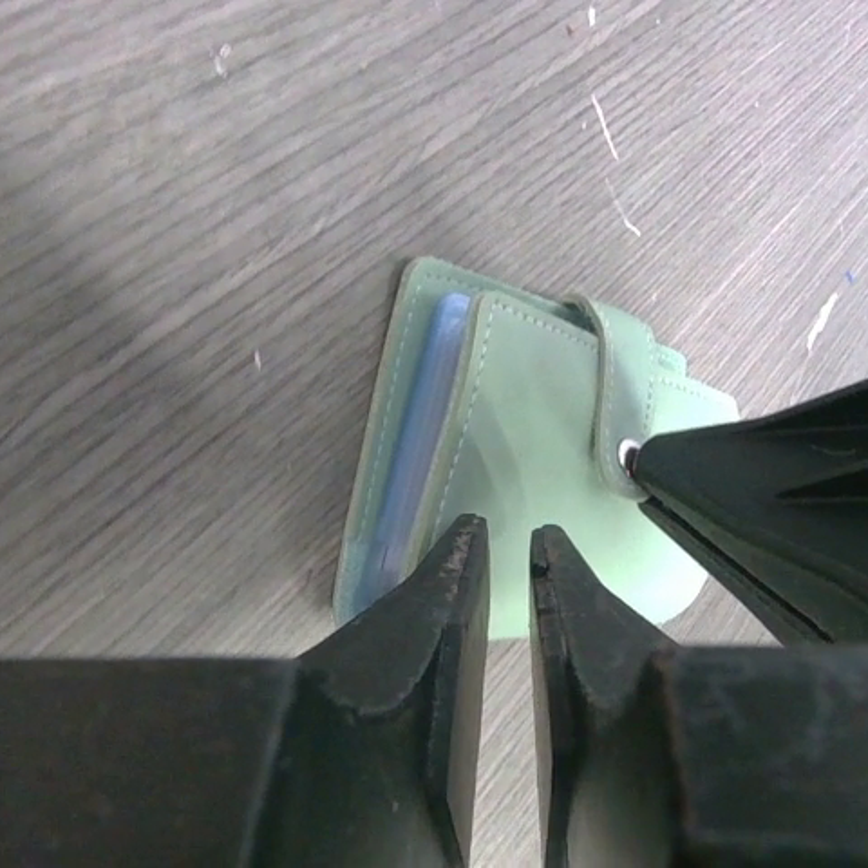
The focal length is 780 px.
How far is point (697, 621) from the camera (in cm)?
27.4
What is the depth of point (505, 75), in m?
0.164
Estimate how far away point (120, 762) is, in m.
0.031
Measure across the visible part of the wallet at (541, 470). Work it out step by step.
Physical size ≈ 7.9 cm
Endpoints: (506, 636), (579, 297)
Size in pixels = √((579 - 506)² + (636 - 297)²) = 347 px
